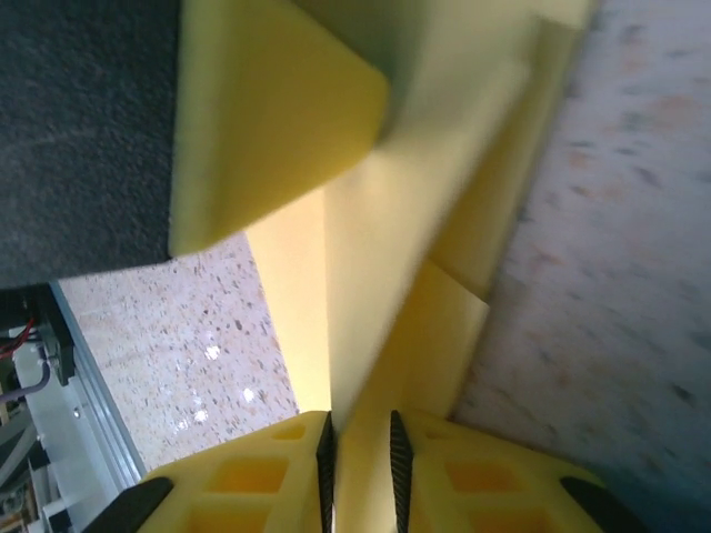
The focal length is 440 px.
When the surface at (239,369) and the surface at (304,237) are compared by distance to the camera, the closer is the surface at (304,237).
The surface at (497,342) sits 75 millimetres from the camera.
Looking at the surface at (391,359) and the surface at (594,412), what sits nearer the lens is the surface at (594,412).
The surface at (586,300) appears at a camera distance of 63 millimetres.
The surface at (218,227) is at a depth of 57 millimetres.
